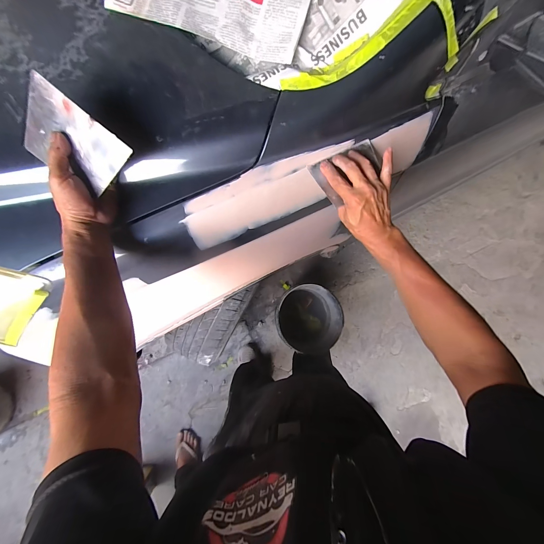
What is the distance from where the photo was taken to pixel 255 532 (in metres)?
0.197

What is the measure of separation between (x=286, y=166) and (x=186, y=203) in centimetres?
17.7

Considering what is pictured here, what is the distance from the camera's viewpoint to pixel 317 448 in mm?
265

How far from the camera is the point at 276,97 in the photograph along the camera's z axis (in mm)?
376

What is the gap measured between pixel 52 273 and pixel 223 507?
422mm

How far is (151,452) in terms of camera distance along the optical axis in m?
1.231

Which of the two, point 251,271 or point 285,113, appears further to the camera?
point 251,271

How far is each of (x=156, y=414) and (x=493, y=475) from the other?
140.9 cm

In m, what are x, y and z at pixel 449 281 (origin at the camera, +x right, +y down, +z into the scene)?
(1.025, 0.052, 1.413)

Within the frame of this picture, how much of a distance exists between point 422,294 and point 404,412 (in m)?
1.254

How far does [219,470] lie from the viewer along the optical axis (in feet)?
0.897

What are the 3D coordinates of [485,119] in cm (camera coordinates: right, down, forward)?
(48.0, -34.3, 55.0)

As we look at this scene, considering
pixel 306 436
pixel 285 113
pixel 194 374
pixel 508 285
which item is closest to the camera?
pixel 306 436

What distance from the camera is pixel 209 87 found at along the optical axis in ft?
1.235

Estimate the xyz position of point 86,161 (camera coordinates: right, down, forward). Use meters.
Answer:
(-0.252, -0.150, 0.333)

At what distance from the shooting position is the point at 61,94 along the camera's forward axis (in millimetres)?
307

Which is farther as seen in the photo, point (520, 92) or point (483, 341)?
point (520, 92)

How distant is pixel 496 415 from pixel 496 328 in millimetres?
1512

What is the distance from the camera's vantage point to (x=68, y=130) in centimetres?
32.0

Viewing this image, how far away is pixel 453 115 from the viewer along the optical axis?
0.465 meters

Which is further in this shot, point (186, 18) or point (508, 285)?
point (508, 285)

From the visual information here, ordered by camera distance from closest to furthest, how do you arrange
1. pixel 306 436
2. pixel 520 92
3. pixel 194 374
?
1. pixel 306 436
2. pixel 520 92
3. pixel 194 374

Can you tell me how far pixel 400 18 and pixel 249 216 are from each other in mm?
351
